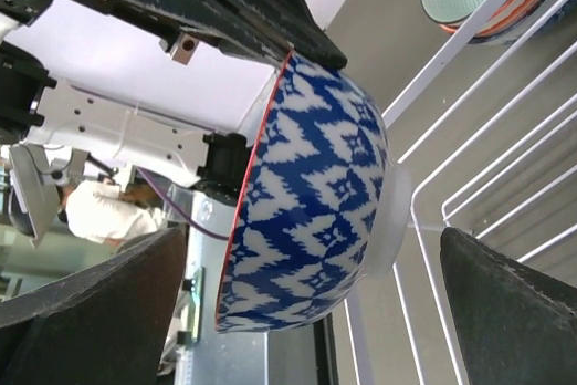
- What's the horizontal offset of the bowl at [321, 216] from the tool tip in this view (centimeters)?
- 0.3 centimetres right
- What is the distance between the camera and the bowl at [321, 216]?
A) 27.2 centimetres
B) 6.3 centimetres
C) 13.1 centimetres
- C
